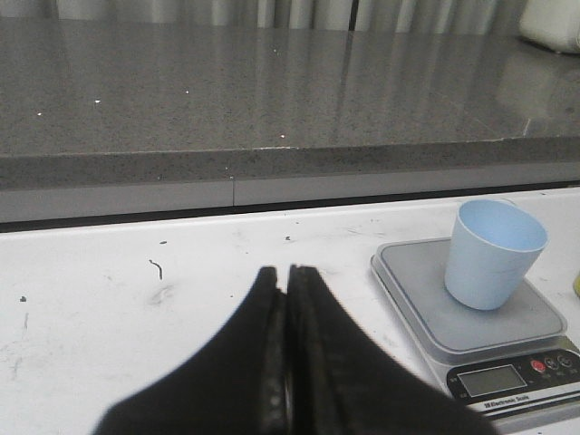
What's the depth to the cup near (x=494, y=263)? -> 14.7in.
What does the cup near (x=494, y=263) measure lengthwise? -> 4.0in.
